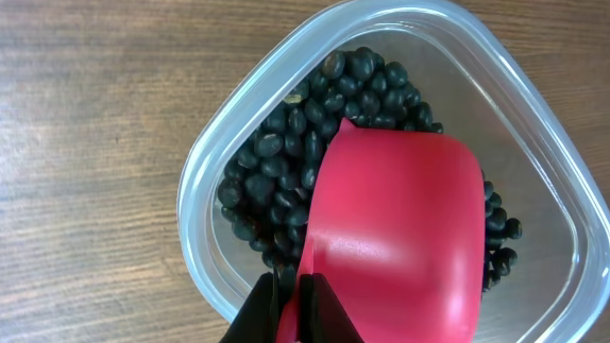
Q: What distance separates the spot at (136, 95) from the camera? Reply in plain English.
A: Somewhere near 14.8 cm.
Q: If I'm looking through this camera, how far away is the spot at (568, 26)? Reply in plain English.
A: Its depth is about 21.8 cm.
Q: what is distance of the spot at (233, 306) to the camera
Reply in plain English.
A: 16.7 cm or so.
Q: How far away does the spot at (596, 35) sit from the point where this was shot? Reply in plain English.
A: It's about 22.6 cm away.
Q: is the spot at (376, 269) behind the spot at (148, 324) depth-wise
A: no
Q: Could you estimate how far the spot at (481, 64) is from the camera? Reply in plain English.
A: It's about 19.5 cm away.
